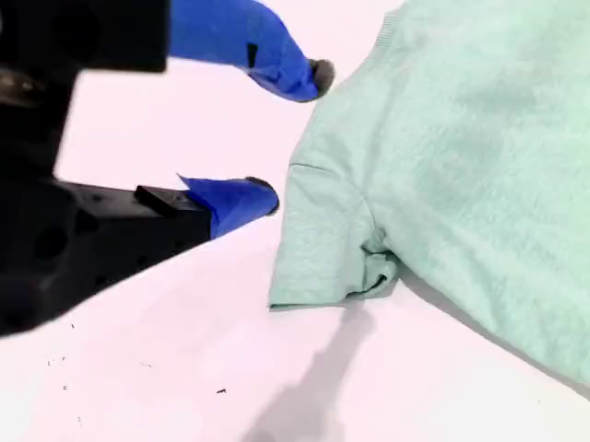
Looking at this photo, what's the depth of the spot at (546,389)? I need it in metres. 0.127 m
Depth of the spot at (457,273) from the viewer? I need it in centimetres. 14.9 cm
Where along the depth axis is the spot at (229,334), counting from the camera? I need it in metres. 0.212 m
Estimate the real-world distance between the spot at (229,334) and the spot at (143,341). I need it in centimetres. 7.1 cm
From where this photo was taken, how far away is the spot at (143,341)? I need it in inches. 9.7 in
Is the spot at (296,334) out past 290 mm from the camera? No
